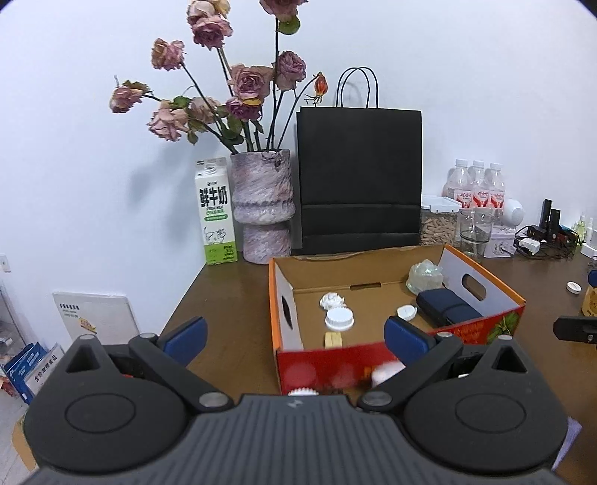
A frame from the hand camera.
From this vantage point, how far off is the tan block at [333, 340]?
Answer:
approximately 35 cm
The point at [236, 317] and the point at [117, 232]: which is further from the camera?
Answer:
the point at [117, 232]
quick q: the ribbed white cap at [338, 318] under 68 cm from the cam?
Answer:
yes
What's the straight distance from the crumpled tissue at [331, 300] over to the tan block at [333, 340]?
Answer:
approximately 9 cm
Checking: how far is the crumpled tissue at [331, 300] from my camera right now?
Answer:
approximately 43 cm
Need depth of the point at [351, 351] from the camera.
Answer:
approximately 25 cm
